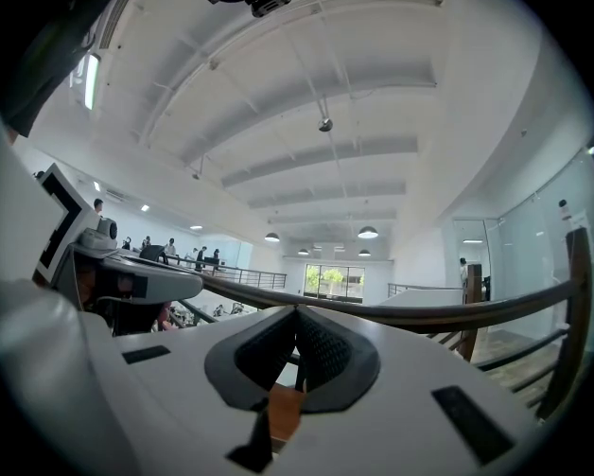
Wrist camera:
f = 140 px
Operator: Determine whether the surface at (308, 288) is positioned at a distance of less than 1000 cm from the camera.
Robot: Yes
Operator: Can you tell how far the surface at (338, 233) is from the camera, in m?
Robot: About 6.129 m
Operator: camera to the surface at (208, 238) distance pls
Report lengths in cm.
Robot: About 573.3 cm
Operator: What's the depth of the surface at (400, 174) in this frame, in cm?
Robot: About 308.0 cm
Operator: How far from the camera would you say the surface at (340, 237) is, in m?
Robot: About 6.258 m
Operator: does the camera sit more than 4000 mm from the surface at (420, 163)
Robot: No
